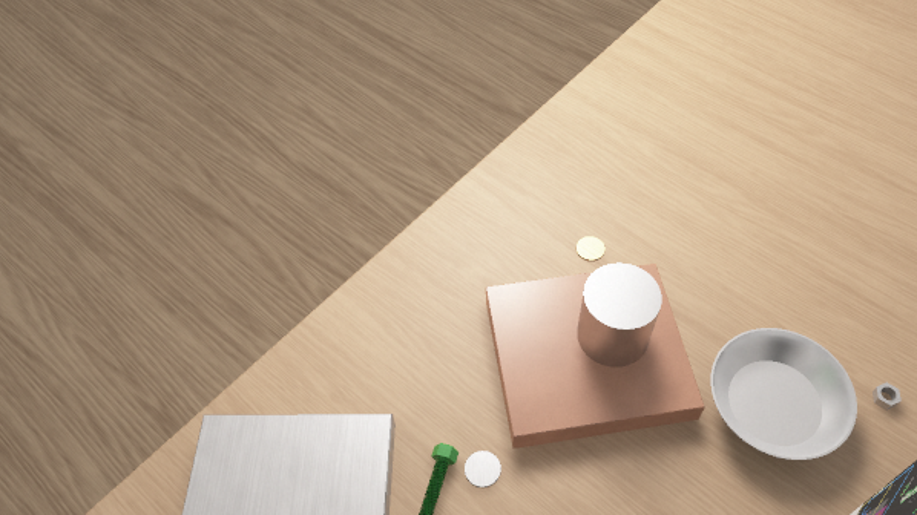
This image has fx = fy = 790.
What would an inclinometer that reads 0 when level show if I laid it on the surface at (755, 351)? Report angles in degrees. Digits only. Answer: 45
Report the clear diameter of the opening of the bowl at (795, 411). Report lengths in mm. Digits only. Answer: 78
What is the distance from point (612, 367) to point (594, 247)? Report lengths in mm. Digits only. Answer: 98
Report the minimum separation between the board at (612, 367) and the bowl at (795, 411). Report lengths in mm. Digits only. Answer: 6
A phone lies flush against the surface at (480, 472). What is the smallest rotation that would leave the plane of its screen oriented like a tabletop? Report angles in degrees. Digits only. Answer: 0
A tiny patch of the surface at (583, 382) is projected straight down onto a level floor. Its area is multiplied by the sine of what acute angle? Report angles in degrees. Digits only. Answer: 90
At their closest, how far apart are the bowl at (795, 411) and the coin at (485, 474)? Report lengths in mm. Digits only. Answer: 125
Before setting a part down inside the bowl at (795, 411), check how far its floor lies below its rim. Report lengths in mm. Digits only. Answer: 16
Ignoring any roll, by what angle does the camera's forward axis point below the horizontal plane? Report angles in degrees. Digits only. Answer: 56
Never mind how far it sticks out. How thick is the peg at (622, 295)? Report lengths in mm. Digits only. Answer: 43
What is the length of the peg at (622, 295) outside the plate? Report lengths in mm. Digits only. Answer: 45
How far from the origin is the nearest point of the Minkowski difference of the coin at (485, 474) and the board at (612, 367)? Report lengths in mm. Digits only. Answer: 11
